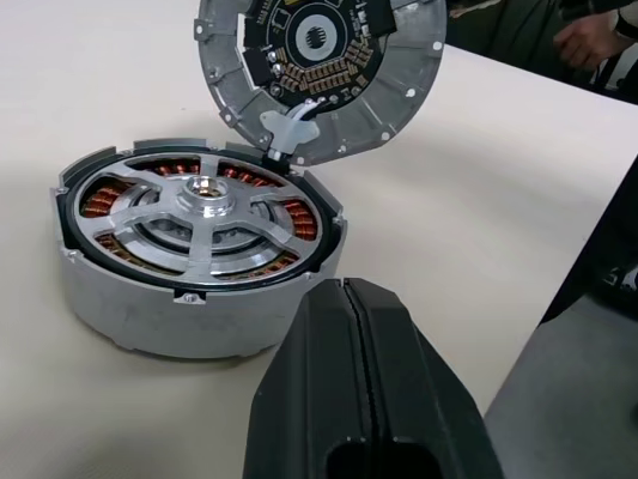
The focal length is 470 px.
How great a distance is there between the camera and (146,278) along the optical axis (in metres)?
0.118

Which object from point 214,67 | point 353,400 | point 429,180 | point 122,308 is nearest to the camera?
point 353,400

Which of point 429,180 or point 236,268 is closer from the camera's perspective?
point 236,268

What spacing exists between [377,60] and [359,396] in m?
0.128

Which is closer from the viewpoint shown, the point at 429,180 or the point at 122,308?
the point at 122,308

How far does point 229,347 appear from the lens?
132 mm

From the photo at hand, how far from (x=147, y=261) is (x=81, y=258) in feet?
0.054

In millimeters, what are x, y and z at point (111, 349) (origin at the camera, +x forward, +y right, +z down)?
(129, -59, 31)

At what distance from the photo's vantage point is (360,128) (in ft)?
0.543

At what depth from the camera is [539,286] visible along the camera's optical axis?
0.659ft

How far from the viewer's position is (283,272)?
0.131m

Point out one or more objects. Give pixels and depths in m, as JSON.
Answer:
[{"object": "round grey metal motor housing", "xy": [190, 283], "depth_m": 0.120}, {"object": "round grey lid", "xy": [322, 56], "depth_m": 0.162}, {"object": "flat silver spoked rotor", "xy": [199, 206], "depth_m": 0.143}]

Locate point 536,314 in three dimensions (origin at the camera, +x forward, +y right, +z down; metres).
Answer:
(0.184, 0.085, 0.029)

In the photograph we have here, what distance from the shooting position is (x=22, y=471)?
96mm

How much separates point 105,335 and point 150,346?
1.7 cm

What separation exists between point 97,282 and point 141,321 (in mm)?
15

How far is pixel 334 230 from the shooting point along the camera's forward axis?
0.153 m

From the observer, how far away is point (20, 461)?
98 mm
